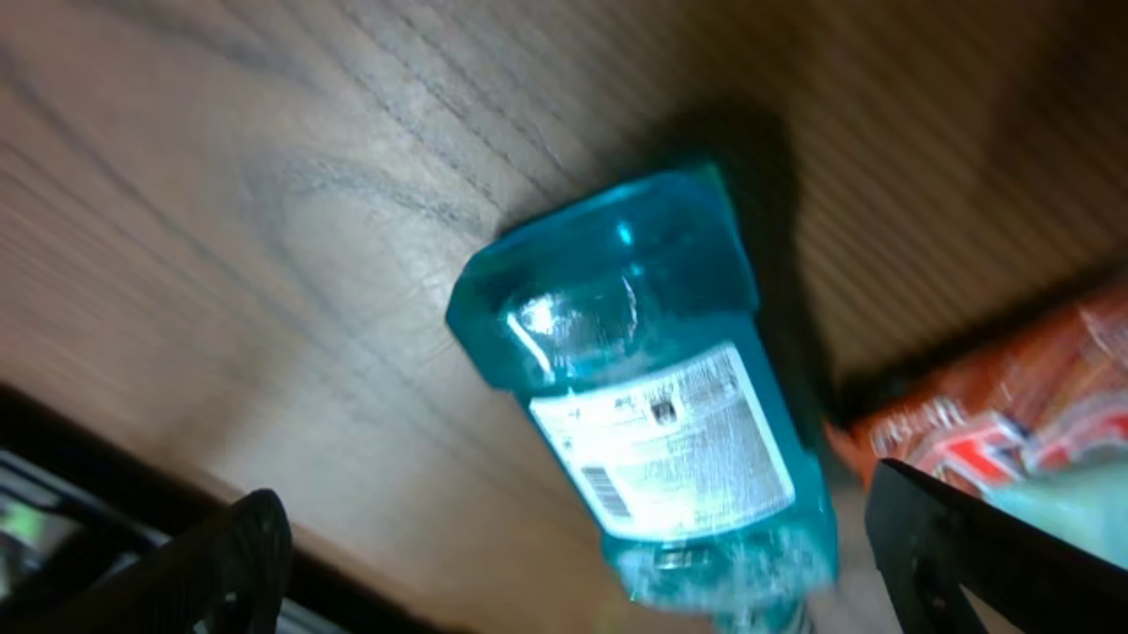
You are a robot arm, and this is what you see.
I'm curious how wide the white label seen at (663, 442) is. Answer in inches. 2.1 in.
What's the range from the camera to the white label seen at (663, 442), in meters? 0.141 m.
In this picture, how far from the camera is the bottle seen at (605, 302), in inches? 4.9 in.
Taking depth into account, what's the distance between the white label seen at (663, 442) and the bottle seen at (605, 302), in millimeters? 41 mm.
